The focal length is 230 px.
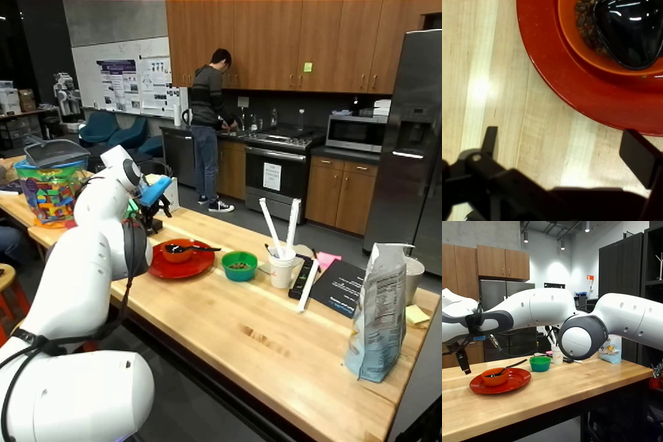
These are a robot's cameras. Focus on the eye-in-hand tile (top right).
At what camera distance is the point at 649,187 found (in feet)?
0.45

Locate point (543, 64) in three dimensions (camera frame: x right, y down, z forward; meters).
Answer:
(-0.009, -0.046, 0.223)

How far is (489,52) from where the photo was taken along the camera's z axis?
261mm

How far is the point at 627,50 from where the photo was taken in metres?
0.19

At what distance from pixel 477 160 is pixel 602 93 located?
0.14 metres

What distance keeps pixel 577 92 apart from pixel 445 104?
0.17 m

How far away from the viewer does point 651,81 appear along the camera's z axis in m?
0.22

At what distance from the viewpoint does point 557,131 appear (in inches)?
9.85

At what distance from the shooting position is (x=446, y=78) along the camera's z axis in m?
0.28

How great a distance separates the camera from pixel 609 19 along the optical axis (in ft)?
0.62

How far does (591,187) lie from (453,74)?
21.3cm

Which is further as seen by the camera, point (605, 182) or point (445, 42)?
point (445, 42)

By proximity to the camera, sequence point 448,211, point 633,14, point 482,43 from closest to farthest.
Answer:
point 448,211, point 633,14, point 482,43

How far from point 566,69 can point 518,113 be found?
77 millimetres

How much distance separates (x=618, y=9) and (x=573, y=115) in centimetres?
10.7

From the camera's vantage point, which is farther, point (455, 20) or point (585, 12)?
point (455, 20)

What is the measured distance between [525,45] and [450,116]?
0.14m

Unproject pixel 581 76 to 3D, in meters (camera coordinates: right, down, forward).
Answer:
(0.027, -0.032, 0.222)

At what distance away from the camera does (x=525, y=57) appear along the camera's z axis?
0.828 feet

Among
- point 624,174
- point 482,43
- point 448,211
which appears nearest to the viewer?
point 448,211

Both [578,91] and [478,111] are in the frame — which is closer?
[578,91]

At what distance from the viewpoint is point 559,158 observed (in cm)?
25.2

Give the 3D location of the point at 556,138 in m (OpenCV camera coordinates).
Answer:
(0.004, 0.031, 0.251)
